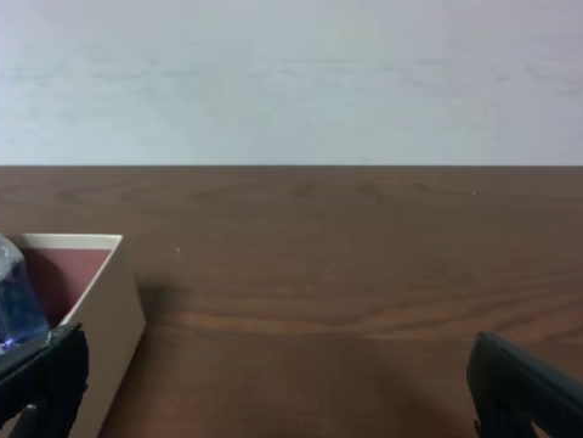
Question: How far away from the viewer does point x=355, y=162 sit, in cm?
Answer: 61 cm

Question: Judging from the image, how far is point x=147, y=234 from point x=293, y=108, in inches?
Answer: 11 in

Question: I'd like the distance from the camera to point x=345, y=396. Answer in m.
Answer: 0.28 m

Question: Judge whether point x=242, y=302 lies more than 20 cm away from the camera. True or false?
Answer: true

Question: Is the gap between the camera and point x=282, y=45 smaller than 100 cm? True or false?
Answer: true

